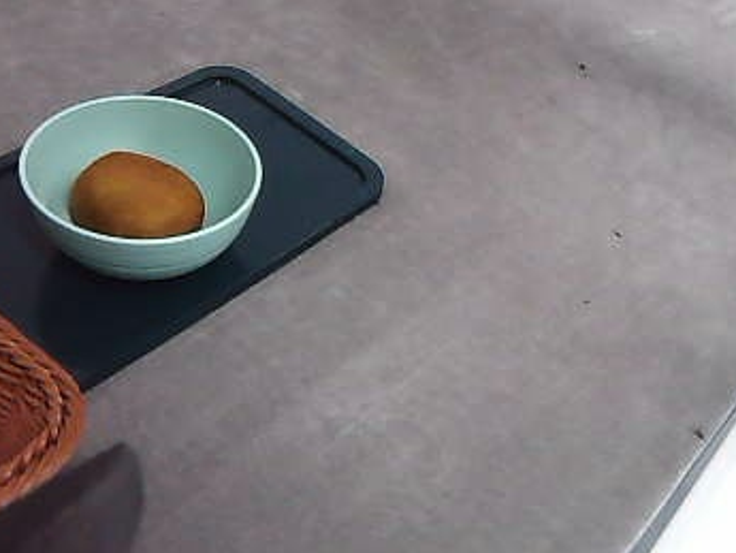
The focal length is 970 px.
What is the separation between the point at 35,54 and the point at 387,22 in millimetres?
261

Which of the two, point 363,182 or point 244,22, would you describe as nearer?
point 363,182

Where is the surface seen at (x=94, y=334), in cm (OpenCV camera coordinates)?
(-14.0, 2.9, 53.2)

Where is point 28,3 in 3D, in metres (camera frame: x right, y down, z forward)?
(-0.239, -0.196, 0.727)

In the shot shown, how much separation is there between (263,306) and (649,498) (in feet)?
0.780

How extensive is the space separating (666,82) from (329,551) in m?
0.511

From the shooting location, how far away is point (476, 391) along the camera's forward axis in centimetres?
53.8

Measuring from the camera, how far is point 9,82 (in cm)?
66.6

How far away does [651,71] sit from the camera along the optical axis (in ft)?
2.607

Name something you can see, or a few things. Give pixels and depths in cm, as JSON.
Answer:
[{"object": "flat black rectangular tray", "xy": [308, 182], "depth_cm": 63.4}, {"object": "dark grey desk", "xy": [510, 107], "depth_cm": 72.7}, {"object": "mint-green bowl", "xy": [148, 257], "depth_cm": 51.7}, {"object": "golden-brown fruit", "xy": [139, 195], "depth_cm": 53.9}]

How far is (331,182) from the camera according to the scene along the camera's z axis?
63.7 cm

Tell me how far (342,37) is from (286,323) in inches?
11.61

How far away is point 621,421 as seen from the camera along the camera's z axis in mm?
537

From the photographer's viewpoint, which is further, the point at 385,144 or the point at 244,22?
the point at 244,22

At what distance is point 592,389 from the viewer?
55.0 centimetres

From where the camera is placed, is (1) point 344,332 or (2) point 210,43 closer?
(1) point 344,332

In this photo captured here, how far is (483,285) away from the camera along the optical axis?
23.46 inches

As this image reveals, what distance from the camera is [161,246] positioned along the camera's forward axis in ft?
1.671
